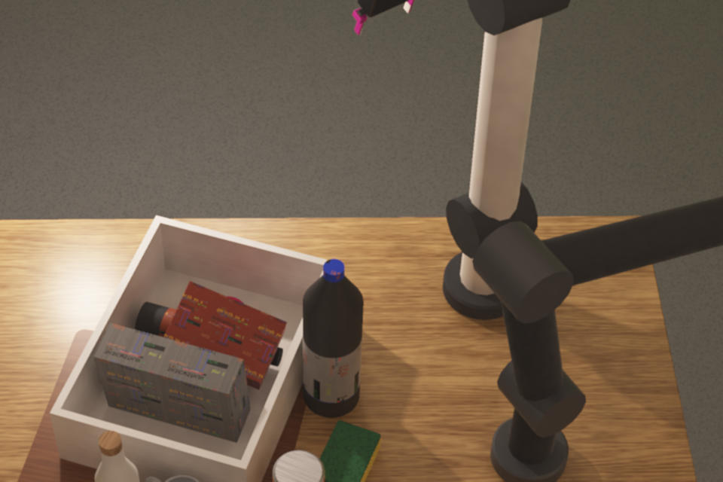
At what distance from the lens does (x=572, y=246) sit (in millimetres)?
1947

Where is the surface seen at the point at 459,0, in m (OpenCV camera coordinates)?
(0.252, -0.617, 3.951)

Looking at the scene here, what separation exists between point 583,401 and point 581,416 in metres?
0.209

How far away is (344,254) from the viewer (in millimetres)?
2583

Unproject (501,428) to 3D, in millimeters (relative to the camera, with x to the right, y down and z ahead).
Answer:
(211, 282, 2323)

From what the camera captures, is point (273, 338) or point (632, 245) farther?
point (273, 338)

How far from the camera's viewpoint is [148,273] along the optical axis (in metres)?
2.465

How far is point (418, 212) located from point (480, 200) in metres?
1.144

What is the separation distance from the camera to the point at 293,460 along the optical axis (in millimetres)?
2186

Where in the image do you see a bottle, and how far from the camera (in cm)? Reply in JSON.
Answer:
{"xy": [332, 343], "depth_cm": 222.1}

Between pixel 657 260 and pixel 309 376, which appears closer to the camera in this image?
pixel 657 260

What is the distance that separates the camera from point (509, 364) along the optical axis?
7.174ft

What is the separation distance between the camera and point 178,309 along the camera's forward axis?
2.323m

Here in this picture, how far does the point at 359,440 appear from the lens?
2302 millimetres

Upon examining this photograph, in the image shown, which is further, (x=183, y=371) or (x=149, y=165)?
(x=149, y=165)

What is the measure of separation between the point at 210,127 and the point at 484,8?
65.43 inches

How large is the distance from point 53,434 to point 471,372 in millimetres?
652

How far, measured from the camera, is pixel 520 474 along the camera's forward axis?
227.2 centimetres
